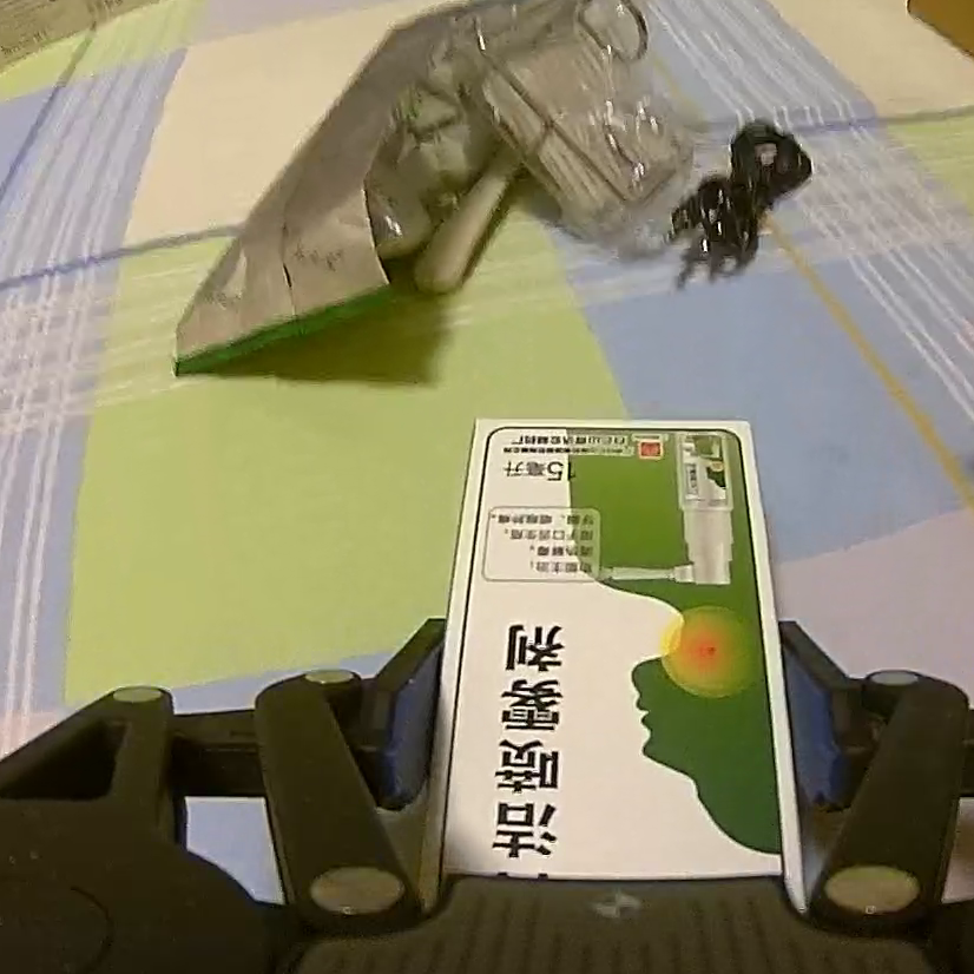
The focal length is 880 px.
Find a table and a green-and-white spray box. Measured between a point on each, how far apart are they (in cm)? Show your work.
Table: pixel (34, 570), depth ≈ 18.5 cm
Green-and-white spray box: pixel (618, 652), depth ≈ 13.2 cm
Gap in the image plane ≈ 14.7 cm
Depth gap = 18.5 - 13.2 = 5.3 cm
Distance = sqrt(gap in the image plane^2 + depth gap^2) = sqrt(14.7^2 + 5.3^2) = 15.6 cm
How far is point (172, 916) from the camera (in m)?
0.05
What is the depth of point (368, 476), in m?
0.21
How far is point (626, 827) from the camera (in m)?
0.11
